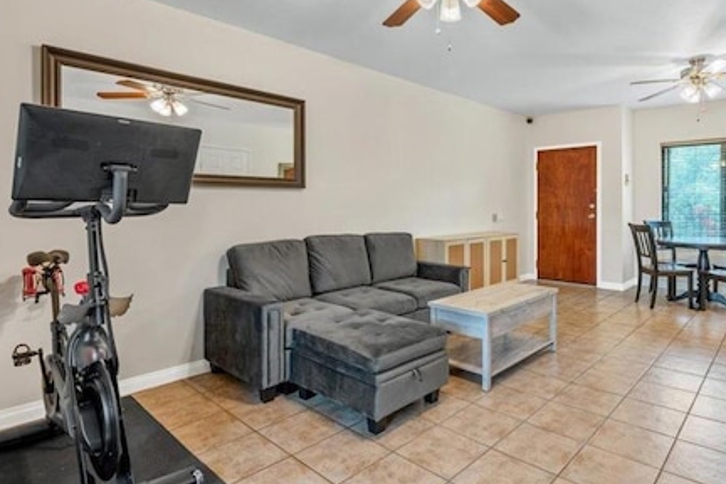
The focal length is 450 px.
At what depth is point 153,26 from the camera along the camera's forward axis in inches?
117

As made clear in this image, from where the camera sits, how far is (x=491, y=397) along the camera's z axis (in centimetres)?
270

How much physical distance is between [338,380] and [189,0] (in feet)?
8.20

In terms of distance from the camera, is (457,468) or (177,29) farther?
(177,29)

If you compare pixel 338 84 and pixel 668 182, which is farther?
pixel 668 182

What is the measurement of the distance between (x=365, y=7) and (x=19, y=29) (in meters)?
1.87

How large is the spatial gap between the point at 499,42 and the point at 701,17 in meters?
1.40

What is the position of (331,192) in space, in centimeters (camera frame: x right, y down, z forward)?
(-24, -45, 400)

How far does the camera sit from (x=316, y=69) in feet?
12.4

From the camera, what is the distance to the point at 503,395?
2703 mm

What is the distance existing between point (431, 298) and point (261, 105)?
6.48 feet

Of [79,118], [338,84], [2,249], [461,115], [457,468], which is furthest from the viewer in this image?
[461,115]

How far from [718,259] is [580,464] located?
455 cm

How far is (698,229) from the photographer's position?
17.0 feet

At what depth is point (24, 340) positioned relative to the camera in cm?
272

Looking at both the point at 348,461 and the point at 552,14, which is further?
the point at 552,14

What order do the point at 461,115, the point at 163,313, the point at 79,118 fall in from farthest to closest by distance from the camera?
the point at 461,115 → the point at 163,313 → the point at 79,118

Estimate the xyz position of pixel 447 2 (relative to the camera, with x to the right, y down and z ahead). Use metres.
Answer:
(0.43, -1.20, 2.11)

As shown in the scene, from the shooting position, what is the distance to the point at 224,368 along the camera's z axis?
3091mm

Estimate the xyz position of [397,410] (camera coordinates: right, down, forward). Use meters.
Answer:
(0.21, 0.90, 2.50)

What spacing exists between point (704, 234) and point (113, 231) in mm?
6128

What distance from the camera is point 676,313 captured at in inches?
166

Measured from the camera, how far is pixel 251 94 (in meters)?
3.38
